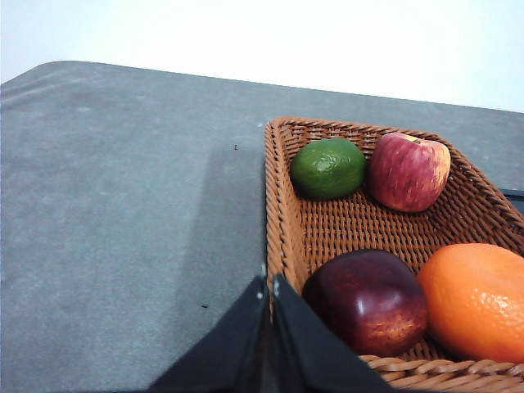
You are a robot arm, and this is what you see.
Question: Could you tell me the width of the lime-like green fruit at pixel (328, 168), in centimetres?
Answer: Around 7.1 centimetres, I'd say.

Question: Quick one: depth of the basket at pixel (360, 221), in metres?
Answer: Somewhere near 0.344 metres.

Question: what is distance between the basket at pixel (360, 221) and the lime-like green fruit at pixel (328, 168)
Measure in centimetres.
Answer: Roughly 5.9 centimetres in a straight line.

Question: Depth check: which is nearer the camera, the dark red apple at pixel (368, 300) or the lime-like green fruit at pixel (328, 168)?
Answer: The dark red apple is the nearer one.

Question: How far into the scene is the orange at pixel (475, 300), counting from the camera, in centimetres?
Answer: That's 20.3 centimetres.

